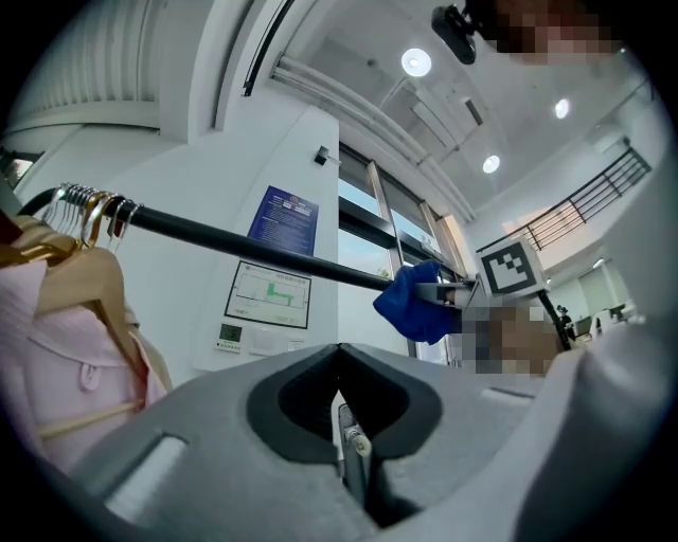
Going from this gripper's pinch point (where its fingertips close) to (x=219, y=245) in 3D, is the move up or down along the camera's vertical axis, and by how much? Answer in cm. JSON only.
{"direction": "up", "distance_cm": 8.0}

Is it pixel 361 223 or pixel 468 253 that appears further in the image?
pixel 468 253

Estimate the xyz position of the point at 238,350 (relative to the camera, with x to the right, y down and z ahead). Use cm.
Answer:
(-31.6, 25.9, 42.4)

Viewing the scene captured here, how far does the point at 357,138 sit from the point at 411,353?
324.7 centimetres

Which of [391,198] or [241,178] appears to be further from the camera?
[391,198]

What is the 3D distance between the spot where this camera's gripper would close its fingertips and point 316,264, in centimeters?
12.1

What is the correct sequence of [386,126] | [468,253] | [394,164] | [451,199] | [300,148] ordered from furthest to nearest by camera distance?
[451,199] > [468,253] > [394,164] > [386,126] > [300,148]

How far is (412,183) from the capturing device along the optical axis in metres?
3.132

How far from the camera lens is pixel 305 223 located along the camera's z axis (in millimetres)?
774

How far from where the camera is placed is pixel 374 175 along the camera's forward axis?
2.440 metres

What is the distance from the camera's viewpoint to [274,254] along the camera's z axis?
0.599 ft

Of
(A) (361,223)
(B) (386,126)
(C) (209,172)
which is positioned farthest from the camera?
(B) (386,126)

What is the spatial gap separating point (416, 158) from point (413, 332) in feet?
12.651

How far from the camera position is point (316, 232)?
0.790 metres

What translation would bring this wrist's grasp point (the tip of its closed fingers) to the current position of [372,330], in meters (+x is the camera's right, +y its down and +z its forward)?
(0.243, 0.413, 1.035)

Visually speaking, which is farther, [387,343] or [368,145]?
[368,145]

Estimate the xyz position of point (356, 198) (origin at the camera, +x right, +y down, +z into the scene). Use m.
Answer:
(0.233, -0.949, 2.031)

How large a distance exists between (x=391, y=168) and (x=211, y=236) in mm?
3569

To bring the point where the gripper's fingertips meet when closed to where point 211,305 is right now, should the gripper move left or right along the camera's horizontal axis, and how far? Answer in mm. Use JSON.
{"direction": "left", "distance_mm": 422}

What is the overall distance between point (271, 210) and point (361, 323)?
93.2 cm

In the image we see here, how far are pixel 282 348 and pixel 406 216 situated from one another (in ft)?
9.558

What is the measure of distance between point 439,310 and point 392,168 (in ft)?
11.444

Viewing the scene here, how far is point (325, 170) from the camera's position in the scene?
3.571ft

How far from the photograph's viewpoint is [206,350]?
0.372 meters

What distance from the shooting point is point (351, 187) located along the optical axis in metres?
2.115

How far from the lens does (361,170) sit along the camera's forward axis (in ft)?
8.533

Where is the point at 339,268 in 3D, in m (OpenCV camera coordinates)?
(0.001, -0.001, 0.225)
